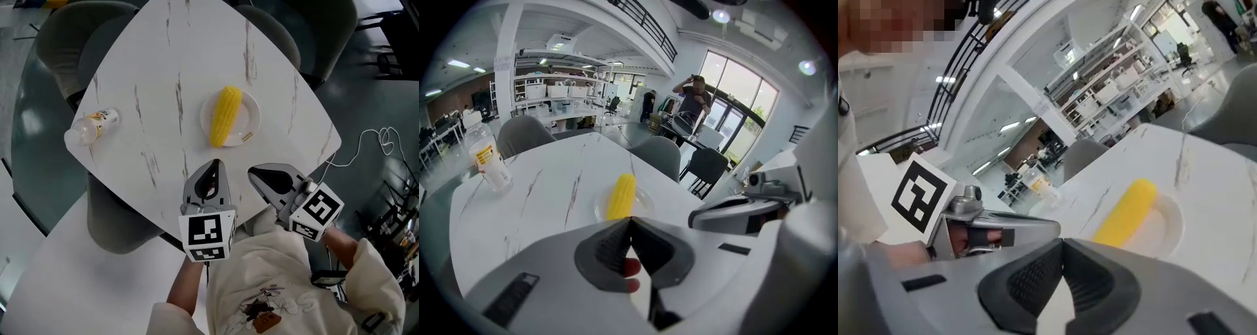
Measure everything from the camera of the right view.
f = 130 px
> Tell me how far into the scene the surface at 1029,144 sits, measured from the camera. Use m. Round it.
About 5.4 m.
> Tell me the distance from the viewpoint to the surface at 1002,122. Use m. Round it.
That's 4.6 m.
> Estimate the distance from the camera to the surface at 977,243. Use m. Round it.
0.1 m, roughly.
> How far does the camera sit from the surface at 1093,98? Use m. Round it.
The depth is 1.9 m.
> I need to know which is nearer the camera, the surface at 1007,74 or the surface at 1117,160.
It's the surface at 1117,160.
